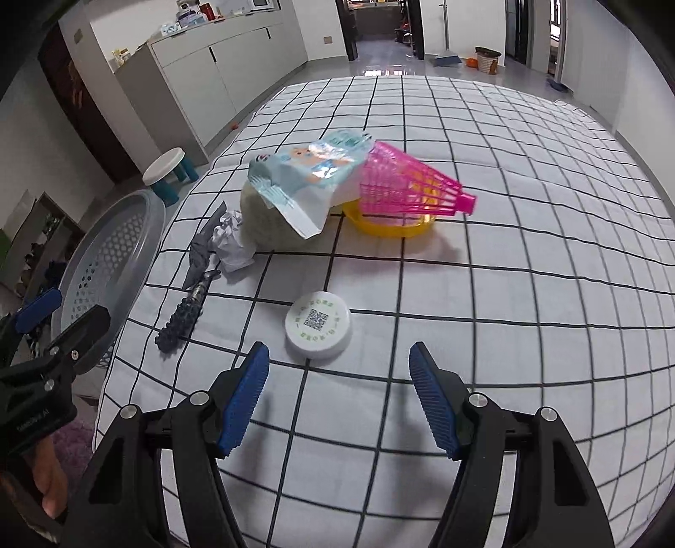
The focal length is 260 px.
the yellow bowl at [392, 223] camera range:
18 centimetres
lens-to-blue-white plastic package at [307, 173] distance:
13 centimetres
estimated depth of the pink plastic cone basket at [409, 185]:
14 centimetres
measured depth of pixel [466, 242]:
17 centimetres
spatial distance the beige twine ball at [270, 219] to pixel [179, 458]:
14 centimetres
camera-to-white round lid at [317, 324] distance:
14 centimetres
the crumpled white paper at [230, 244] camera depth:
17 centimetres
